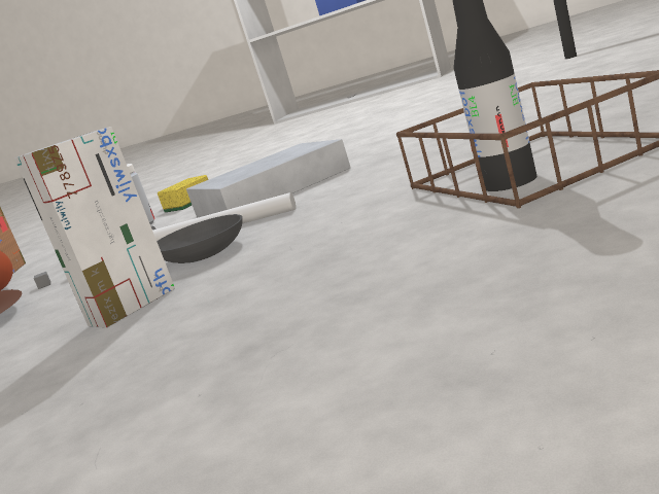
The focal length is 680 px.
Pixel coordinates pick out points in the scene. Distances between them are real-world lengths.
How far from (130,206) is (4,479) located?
33.8 cm

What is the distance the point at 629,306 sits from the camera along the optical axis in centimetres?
41.6

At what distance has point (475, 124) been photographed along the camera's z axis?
0.727m

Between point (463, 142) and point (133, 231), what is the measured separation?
0.552 m

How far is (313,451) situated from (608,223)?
0.326 m

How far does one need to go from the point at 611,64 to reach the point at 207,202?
858mm

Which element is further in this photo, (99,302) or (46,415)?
(99,302)

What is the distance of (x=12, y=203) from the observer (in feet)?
8.468

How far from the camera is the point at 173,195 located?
1.250 m

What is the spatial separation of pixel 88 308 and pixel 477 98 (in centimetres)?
46.1

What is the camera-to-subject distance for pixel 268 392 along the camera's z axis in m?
0.452

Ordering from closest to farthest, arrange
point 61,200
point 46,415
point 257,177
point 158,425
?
1. point 158,425
2. point 46,415
3. point 61,200
4. point 257,177

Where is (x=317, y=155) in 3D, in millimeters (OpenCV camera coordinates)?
(-19, -148, 1103)

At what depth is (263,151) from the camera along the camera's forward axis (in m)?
1.729

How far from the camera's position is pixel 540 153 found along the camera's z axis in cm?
84.2

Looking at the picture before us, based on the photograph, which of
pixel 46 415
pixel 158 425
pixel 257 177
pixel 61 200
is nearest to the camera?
pixel 158 425

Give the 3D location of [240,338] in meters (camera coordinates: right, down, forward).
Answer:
(-0.073, 0.075, 0.560)

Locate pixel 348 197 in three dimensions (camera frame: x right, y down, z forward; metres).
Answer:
(0.026, -0.069, 0.937)

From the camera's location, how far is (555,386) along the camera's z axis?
0.359 metres

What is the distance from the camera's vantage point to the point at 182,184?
126.8 centimetres

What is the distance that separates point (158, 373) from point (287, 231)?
348 mm

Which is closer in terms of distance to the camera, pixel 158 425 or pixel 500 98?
pixel 158 425
